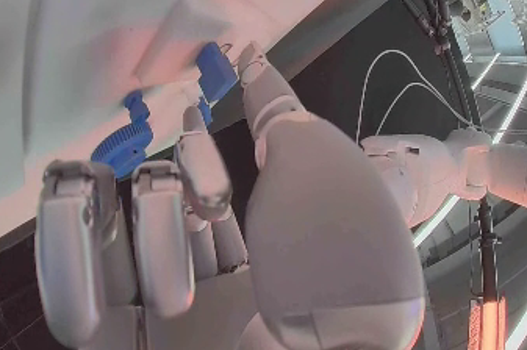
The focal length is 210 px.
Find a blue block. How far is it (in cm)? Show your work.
Pixel: (218, 77)
Endpoints: (199, 79), (229, 64)
Span in pixels = √((229 - 199)² + (79 - 64)²) = 34 px
Physical span ≈ 2.1 cm
Distance = focal length · physical span / span in pixels = 210 · 2.1 / 34 = 13.0 cm
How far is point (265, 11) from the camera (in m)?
0.139
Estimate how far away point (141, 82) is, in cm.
11.3
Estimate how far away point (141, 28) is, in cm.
8.6
